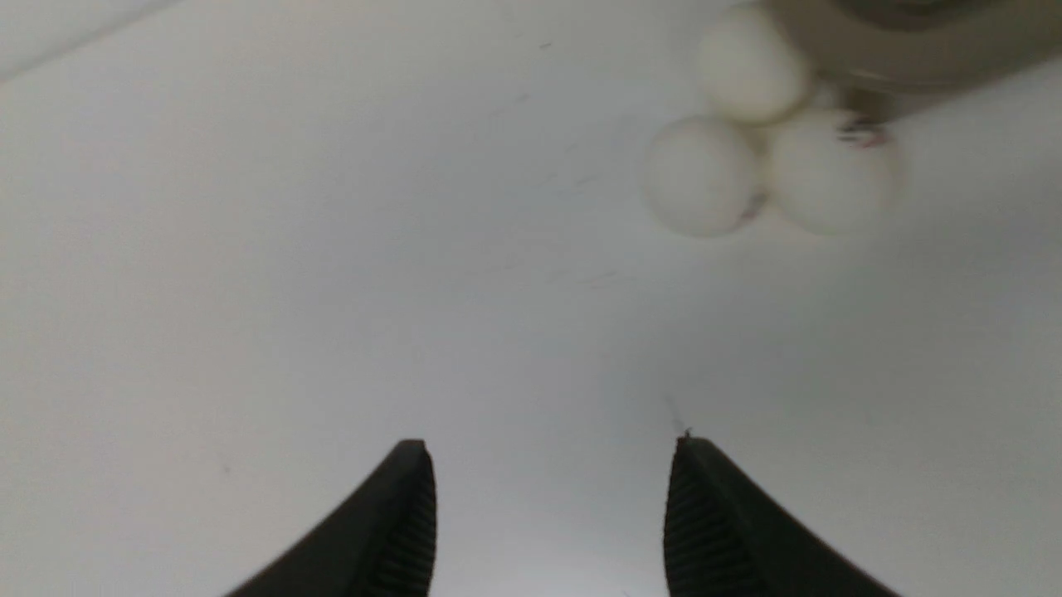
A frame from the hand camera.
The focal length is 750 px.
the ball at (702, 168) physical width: 1.5 inches
